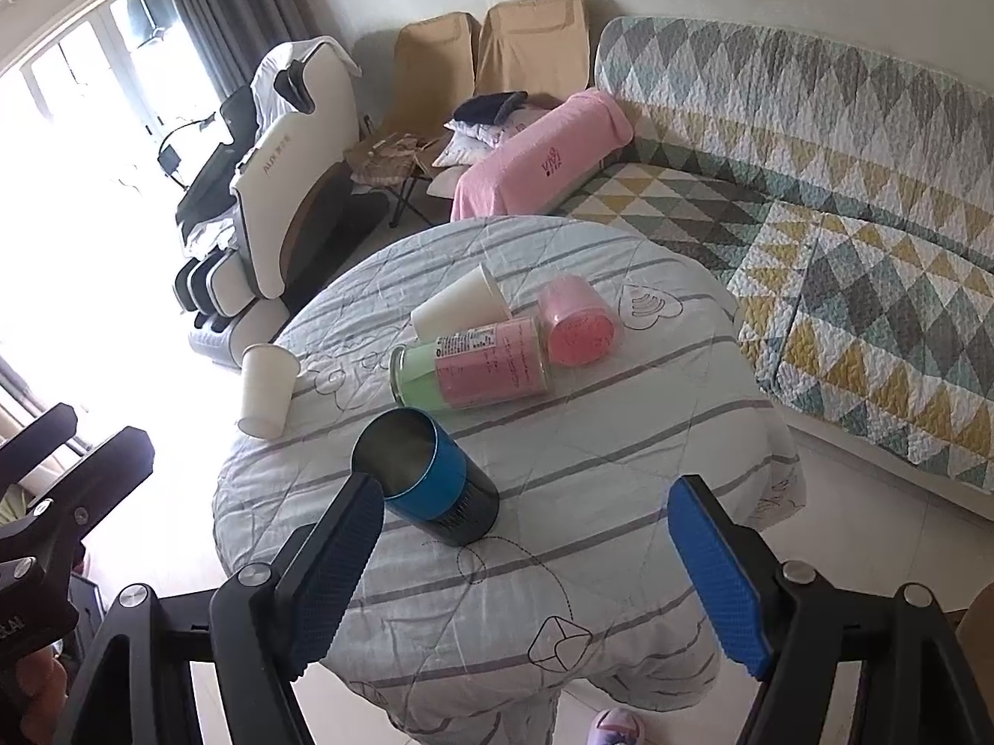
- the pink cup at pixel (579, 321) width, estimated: 62 millimetres
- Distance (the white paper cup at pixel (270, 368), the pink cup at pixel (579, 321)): 329 millimetres
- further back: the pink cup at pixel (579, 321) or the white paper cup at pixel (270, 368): The white paper cup
